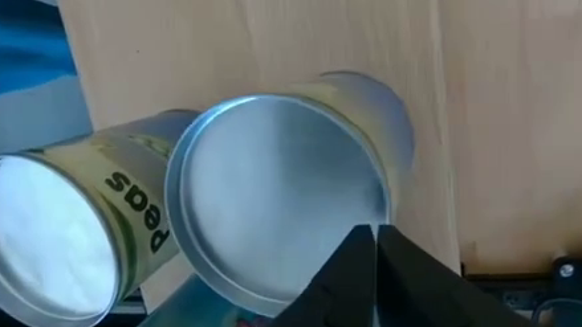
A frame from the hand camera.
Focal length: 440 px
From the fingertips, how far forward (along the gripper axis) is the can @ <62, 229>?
Roughly 0.034 metres.

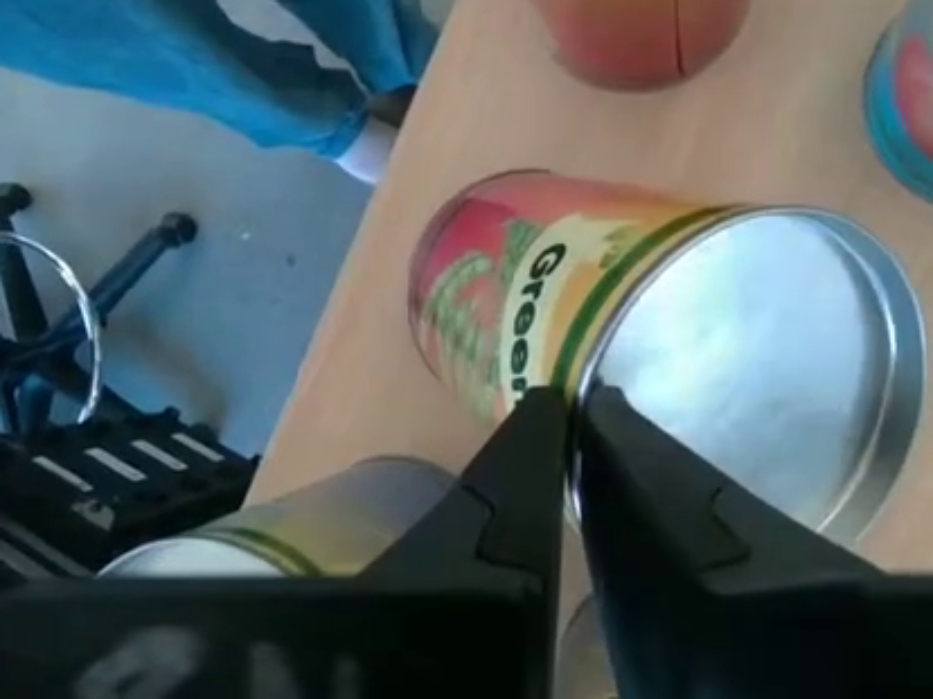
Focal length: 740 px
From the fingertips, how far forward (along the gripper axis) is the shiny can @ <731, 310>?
Roughly 0.019 metres.

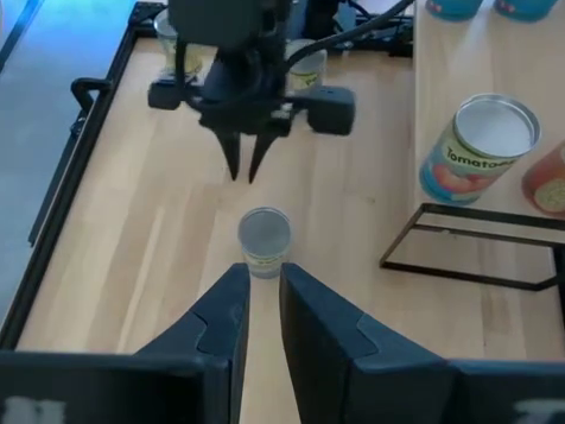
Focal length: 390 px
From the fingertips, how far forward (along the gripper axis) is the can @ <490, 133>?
Roughly 0.244 metres.

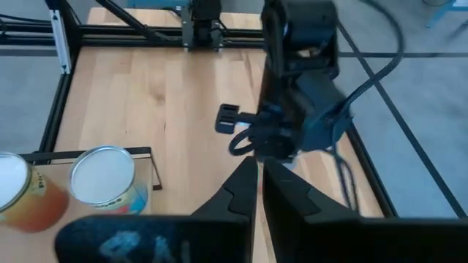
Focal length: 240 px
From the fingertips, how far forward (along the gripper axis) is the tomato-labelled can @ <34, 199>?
Roughly 0.120 metres.

